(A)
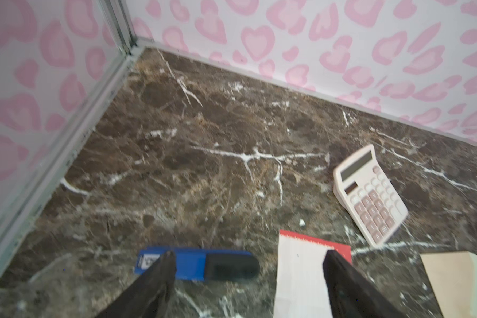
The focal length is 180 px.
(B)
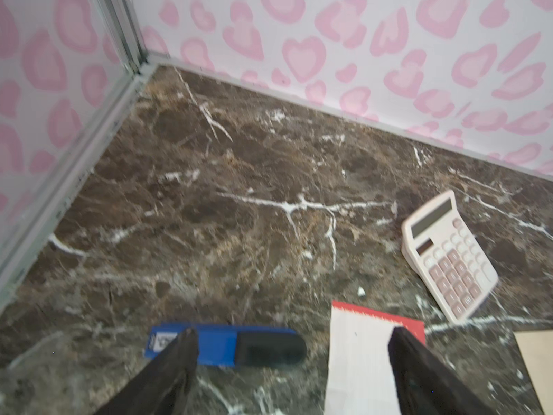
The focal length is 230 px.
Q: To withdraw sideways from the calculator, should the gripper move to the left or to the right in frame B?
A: left
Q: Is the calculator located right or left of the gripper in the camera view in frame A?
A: right
